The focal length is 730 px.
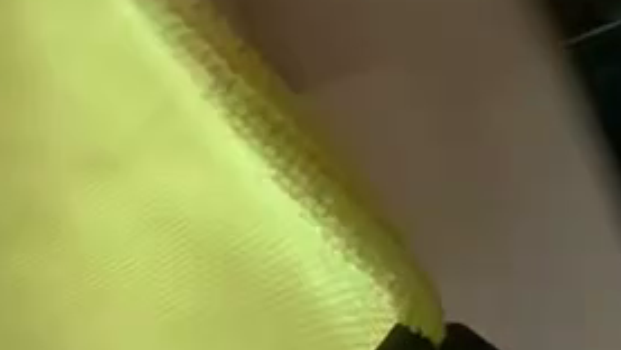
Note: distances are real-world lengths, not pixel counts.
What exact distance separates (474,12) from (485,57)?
0.01m

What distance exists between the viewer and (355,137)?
0.772 feet

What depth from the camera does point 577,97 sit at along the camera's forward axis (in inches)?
9.17

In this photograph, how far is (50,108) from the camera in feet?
0.72

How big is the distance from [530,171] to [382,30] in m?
0.07

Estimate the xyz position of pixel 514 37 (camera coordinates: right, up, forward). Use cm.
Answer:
(6.6, 4.4, 23.3)

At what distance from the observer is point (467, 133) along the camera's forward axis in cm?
23.5

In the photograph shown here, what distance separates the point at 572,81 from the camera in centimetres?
23.3

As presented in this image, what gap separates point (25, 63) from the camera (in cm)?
21.8

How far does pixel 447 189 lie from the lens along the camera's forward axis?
0.23m

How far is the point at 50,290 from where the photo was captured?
0.23 meters

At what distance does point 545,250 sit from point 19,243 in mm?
166

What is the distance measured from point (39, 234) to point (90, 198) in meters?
0.02

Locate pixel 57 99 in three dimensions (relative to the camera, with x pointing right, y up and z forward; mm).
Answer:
(-72, 21, 217)

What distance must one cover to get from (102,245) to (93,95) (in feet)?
0.14

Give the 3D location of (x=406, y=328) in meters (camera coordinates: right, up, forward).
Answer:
(0.014, -0.022, 0.100)

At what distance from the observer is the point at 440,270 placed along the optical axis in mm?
236

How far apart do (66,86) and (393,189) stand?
102 millimetres
